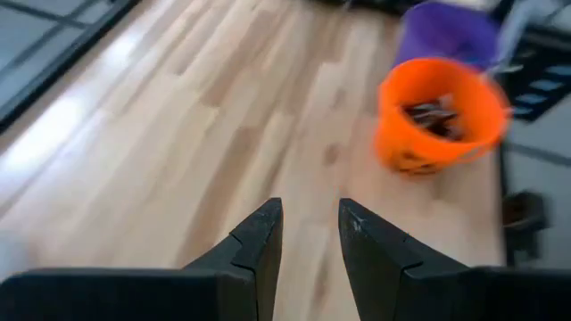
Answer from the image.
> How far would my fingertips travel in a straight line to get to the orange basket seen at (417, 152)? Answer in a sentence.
The separation between the fingertips and the orange basket seen at (417, 152) measures 11.6 inches.
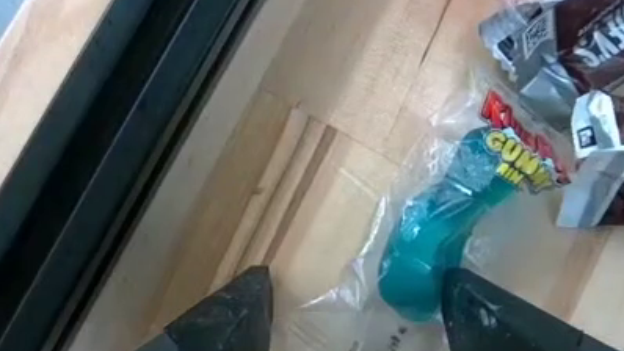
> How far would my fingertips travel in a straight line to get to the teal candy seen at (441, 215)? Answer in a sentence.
The separation between the fingertips and the teal candy seen at (441, 215) measures 0.9 inches.
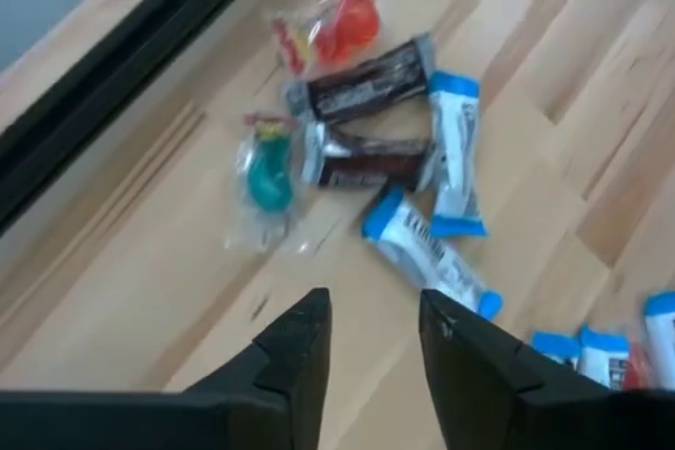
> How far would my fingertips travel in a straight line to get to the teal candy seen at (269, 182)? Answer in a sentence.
The separation between the fingertips and the teal candy seen at (269, 182) measures 4.4 inches.
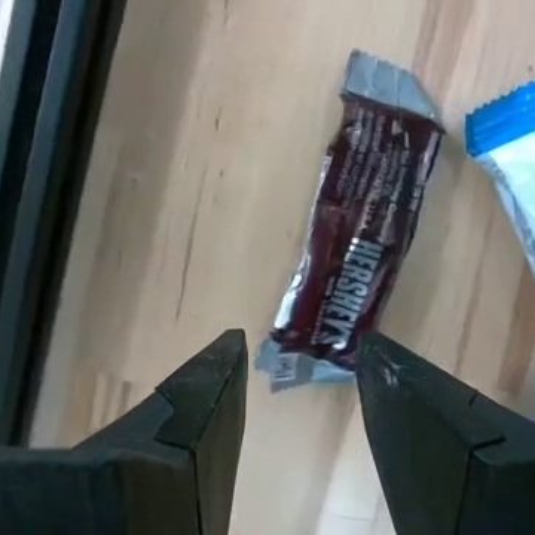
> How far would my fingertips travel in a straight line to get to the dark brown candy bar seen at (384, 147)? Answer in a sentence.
The separation between the fingertips and the dark brown candy bar seen at (384, 147) measures 2.2 inches.
